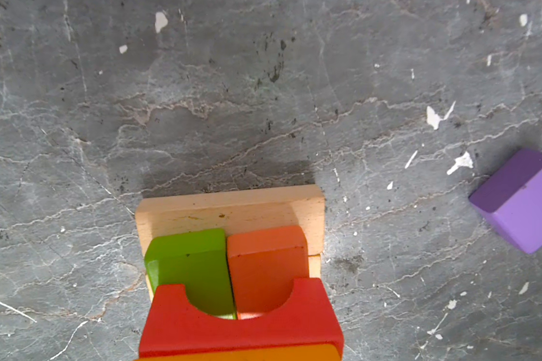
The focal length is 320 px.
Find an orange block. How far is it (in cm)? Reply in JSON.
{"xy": [267, 255], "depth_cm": 11.7}
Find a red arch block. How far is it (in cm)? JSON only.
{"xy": [180, 331], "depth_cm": 9.8}
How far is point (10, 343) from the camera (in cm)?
16.5
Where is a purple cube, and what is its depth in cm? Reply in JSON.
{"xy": [529, 199], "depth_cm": 13.0}
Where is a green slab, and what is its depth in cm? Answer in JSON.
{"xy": [184, 259], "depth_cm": 11.6}
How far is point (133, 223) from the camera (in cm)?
14.3
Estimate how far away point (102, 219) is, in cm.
14.2
